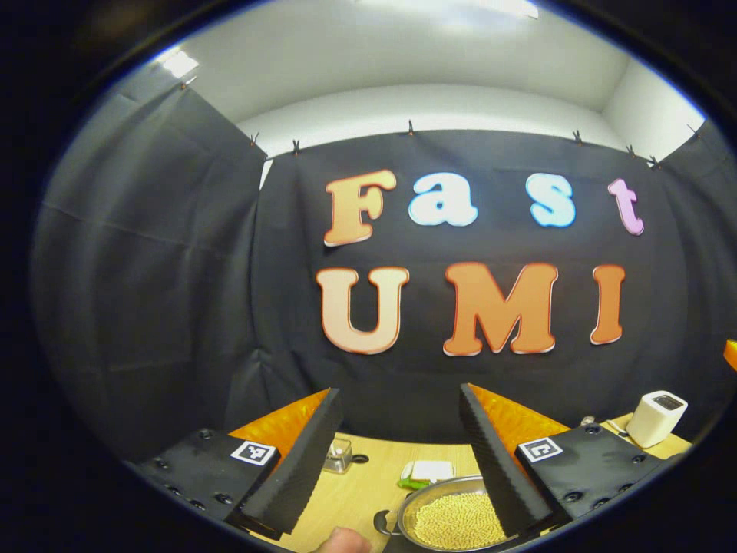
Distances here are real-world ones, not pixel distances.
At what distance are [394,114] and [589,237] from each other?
158.8 cm

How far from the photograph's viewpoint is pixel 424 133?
77.5 cm

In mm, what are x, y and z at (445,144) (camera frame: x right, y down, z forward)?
(268, -552, 743)

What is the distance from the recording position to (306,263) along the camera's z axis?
2.895 ft

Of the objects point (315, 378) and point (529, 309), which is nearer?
point (529, 309)

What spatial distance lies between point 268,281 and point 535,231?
3.060 ft

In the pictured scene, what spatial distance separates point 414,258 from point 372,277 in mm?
151

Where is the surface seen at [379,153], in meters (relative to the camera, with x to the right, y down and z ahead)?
(0.032, -0.530, 0.823)

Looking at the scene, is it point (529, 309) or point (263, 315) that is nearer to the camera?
point (529, 309)

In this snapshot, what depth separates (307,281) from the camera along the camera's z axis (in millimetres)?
874

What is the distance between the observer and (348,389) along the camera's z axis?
0.793m

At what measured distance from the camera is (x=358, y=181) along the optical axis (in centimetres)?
82.3

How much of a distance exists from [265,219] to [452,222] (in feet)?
2.302

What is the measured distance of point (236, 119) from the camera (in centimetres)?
186.5

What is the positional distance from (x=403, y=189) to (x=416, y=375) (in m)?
0.700

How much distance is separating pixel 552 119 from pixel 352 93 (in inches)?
63.03

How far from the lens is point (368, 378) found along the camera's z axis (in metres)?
0.774

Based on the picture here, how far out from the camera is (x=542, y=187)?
603 millimetres

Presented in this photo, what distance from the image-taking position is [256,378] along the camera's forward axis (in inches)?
30.85

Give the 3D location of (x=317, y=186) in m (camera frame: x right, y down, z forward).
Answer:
(-0.204, -0.395, 0.881)

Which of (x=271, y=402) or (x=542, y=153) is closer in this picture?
(x=542, y=153)
